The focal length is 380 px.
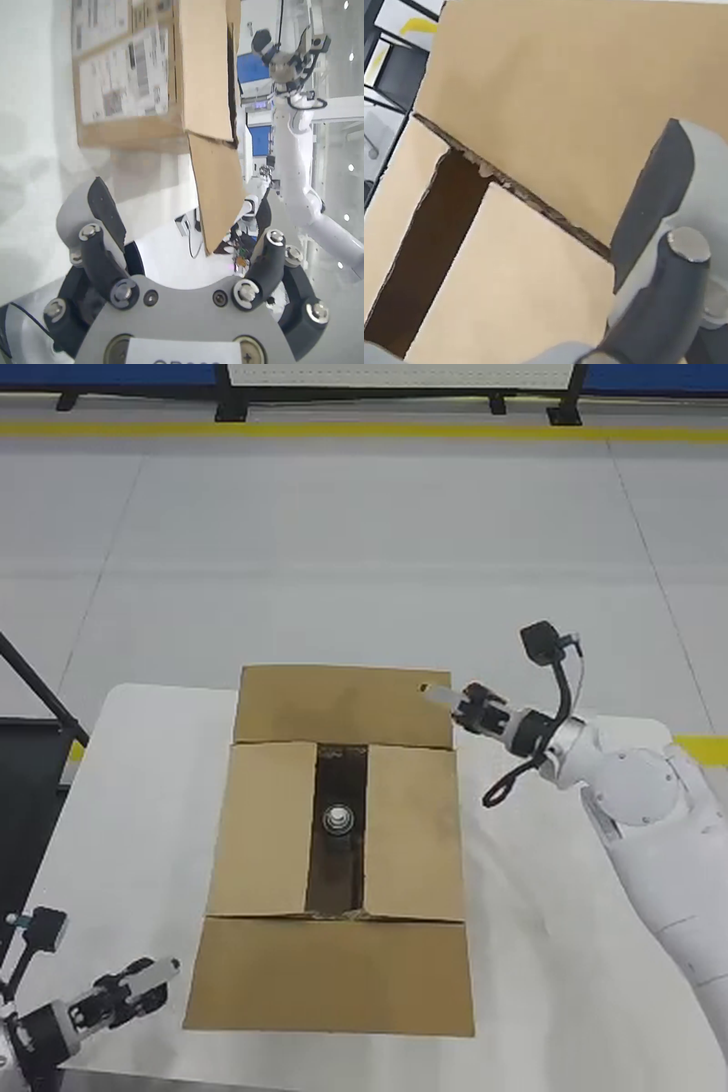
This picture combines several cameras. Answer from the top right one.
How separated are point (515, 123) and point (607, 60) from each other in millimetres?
76

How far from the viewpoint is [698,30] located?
16.2 centimetres

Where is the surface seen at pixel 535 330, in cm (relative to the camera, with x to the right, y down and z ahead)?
(-0.7, 7.2, 20.2)

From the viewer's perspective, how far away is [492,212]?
24.2 cm

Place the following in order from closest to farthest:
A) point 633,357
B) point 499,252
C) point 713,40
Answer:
point 633,357 → point 713,40 → point 499,252

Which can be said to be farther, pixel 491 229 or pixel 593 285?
pixel 491 229

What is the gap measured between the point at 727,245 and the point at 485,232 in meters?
0.172

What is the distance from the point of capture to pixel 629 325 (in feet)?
0.239

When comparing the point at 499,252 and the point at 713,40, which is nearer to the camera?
the point at 713,40

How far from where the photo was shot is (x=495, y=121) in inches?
10.33

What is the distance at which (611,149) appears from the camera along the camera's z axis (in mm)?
189

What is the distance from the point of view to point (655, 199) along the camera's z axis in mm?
92

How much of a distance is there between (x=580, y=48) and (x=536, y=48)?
37 millimetres

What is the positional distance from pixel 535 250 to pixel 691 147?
0.447ft

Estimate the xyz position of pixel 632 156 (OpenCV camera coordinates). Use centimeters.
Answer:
(3.8, -1.0, 18.1)

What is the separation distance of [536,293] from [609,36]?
0.135 metres

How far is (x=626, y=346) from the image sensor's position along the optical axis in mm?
70

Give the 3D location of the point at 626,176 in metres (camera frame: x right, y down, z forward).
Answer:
(0.035, -0.001, 0.183)

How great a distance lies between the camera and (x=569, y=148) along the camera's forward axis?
209 millimetres

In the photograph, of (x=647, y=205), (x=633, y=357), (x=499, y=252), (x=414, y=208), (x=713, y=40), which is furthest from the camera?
(x=414, y=208)

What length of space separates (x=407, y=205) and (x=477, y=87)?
0.369ft

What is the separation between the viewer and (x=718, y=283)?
0.293 feet

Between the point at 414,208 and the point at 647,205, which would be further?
the point at 414,208
